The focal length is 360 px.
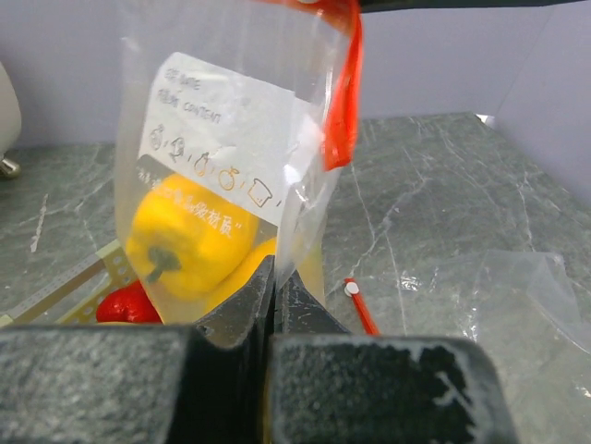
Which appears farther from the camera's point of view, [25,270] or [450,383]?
[25,270]

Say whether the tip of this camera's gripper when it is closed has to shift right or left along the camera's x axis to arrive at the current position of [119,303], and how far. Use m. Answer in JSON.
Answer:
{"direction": "left", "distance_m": 0.162}

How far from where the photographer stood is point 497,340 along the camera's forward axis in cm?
40.8

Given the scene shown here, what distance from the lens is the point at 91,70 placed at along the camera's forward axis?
51.0 cm

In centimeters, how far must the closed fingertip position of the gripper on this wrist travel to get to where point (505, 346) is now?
36.8

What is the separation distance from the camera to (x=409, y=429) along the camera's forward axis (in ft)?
0.10

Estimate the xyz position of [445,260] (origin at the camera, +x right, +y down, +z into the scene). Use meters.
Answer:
(0.204, 0.048, 0.486)

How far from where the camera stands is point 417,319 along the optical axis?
1.369ft

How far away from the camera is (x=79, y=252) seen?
1.412 feet

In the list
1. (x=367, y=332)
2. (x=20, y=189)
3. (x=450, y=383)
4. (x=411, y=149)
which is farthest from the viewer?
(x=411, y=149)

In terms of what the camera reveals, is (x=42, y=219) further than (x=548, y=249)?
No

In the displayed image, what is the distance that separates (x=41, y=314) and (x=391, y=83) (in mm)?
657

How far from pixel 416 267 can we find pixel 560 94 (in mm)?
492

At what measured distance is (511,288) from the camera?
46.5 cm

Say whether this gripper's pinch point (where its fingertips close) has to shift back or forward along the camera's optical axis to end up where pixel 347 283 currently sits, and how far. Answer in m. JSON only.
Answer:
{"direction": "forward", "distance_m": 0.292}

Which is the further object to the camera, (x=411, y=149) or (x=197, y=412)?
(x=411, y=149)

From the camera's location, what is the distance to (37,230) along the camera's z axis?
1.466 feet

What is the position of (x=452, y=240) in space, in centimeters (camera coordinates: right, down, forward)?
(22.5, 2.2, 51.5)

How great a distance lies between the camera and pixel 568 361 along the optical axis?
400 millimetres

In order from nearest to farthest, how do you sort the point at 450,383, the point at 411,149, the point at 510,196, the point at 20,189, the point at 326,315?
the point at 450,383 < the point at 326,315 < the point at 20,189 < the point at 510,196 < the point at 411,149

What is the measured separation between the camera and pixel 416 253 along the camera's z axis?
1.603 ft

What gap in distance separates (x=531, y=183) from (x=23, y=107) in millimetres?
827

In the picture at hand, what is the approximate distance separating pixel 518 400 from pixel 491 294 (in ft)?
0.42

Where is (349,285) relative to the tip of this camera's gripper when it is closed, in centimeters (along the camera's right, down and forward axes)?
(6.4, 5.4, 28.3)

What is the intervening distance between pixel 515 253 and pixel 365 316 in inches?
10.39

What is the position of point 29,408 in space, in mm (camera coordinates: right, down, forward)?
(-22, 15, 30)

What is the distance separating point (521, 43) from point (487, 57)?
0.07 metres
